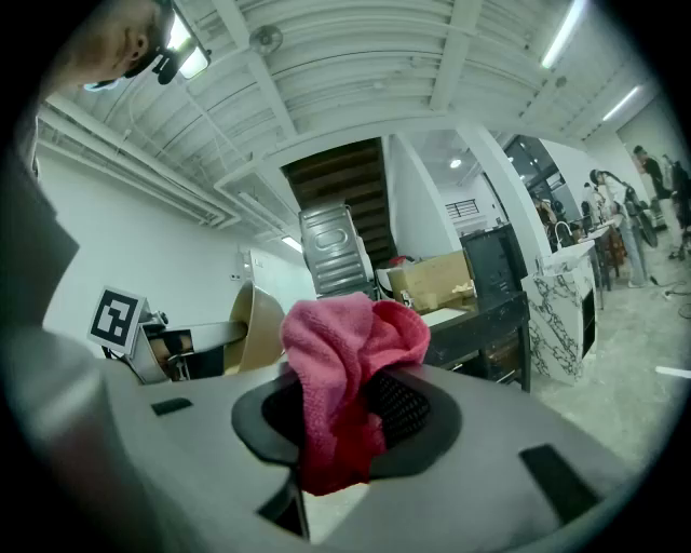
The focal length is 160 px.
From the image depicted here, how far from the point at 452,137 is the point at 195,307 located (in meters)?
4.723

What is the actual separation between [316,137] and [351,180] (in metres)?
0.779

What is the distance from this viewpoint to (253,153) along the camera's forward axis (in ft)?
4.859

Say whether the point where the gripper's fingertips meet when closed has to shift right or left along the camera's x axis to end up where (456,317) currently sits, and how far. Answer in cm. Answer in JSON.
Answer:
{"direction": "right", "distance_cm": 52.4}

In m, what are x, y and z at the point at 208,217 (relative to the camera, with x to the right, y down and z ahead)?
(-1.917, -0.778, 1.812)

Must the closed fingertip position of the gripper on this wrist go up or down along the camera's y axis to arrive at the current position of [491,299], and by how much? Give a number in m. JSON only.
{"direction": "down", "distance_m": 0.091}

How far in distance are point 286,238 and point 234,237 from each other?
1.054 metres

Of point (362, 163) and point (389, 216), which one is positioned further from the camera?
point (389, 216)

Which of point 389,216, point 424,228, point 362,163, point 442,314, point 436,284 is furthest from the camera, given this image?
point 389,216

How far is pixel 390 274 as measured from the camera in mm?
1490

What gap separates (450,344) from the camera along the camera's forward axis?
1.885 feet

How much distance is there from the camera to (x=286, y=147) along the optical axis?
1.359 metres

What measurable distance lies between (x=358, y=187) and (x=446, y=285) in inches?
70.07

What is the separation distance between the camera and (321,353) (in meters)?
0.084

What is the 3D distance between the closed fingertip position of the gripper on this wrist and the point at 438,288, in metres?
1.191

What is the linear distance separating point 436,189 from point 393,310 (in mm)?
1720

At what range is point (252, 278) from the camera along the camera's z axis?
2564mm

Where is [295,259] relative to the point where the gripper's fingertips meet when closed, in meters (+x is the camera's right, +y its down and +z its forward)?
(-1.445, -0.440, 4.409)

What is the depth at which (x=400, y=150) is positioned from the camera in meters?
1.567

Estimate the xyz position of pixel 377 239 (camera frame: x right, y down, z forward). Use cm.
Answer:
(54.9, -60.2, 281.0)

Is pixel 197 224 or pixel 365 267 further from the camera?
pixel 197 224

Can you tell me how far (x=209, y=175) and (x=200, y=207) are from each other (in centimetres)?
44.6

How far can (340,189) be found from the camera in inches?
84.47

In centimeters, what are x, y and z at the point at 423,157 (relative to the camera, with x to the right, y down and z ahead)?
(142.5, -213.7, 245.4)

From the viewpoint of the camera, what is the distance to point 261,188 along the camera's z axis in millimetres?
1943

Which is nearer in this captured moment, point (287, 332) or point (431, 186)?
point (287, 332)

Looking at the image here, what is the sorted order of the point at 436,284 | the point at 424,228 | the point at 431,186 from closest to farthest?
the point at 436,284 < the point at 431,186 < the point at 424,228
